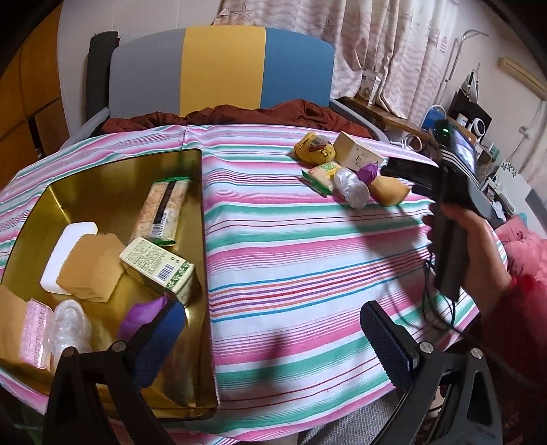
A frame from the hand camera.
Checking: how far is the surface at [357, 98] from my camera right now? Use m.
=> 1.052 m or so.
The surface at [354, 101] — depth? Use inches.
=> It's about 38.1 in away.
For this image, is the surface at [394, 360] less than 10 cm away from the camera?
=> Yes.
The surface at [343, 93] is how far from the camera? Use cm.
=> Looks like 101.9 cm.
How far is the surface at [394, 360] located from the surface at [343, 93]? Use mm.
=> About 1404 mm apart.
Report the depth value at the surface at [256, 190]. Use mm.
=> 284 mm or so.
